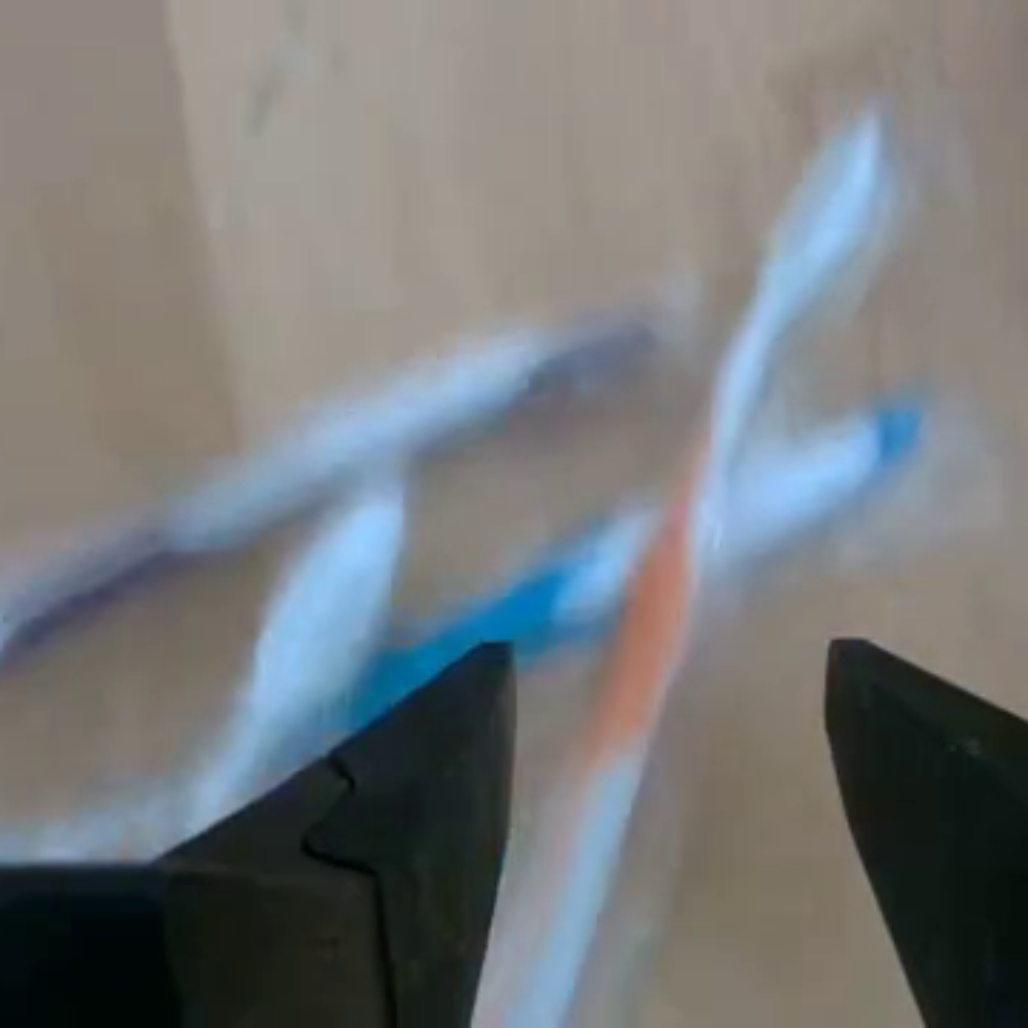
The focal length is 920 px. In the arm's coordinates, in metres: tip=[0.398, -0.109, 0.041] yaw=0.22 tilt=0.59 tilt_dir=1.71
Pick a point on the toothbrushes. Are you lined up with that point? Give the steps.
Toothbrushes: at (646, 583)
Spot straight below the gripper: (630, 690)
Gap right in the picture ≈ 0.002 m
Gap up in the picture ≈ 0.017 m
Picture right, in the arm's axes = (cos(yaw), sin(yaw)) = (cos(0.22), sin(0.22)) = (0.976, 0.218)
Picture up, in the arm's axes = (-sin(yaw), cos(yaw)) = (-0.218, 0.976)
Move = gap right · picture right + gap up · picture up = 0.002 · (0.976, 0.218) + 0.017 · (-0.218, 0.976) = (-0.002, 0.017) m
Target = tip + move = (0.398, -0.109) + (-0.002, 0.017) = (0.396, -0.092) m
Length of the move = √((-0.002)² + 0.017²) = 0.017 m
Lined up (within 0.02 m)? 0.017 < 0.02, so yes
